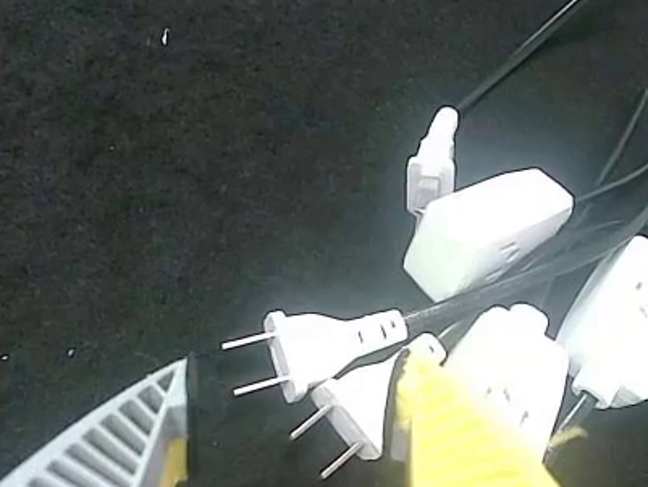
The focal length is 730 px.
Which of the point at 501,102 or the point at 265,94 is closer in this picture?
the point at 265,94

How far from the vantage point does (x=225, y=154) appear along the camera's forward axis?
0.23 meters

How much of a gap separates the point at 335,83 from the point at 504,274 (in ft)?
0.29

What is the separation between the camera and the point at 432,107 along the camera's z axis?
0.884 ft

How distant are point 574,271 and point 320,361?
0.09 m

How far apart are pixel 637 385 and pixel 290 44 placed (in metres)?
0.16

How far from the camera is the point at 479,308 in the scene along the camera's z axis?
8.68 inches

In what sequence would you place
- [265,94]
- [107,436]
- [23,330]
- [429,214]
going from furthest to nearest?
[265,94] → [429,214] → [23,330] → [107,436]

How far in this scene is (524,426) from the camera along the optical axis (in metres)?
0.20

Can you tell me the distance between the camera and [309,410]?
0.680 ft

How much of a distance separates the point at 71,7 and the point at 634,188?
0.690ft

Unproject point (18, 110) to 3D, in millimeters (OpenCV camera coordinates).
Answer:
(-93, -40, 218)

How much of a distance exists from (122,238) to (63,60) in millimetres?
65

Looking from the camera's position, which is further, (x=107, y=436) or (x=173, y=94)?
(x=173, y=94)

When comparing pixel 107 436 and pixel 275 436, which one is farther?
pixel 275 436

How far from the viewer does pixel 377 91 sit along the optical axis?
265 millimetres

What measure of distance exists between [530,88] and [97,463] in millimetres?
240

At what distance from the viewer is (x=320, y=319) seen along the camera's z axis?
0.21 metres

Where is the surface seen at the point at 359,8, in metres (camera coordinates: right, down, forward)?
(0.013, -0.088, 0.279)

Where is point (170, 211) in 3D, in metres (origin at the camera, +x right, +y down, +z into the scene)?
(-0.046, -0.010, 0.220)

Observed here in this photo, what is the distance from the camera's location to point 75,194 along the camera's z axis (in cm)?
21.2

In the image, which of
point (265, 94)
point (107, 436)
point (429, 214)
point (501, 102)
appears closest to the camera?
point (107, 436)

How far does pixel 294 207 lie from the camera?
23.4 cm
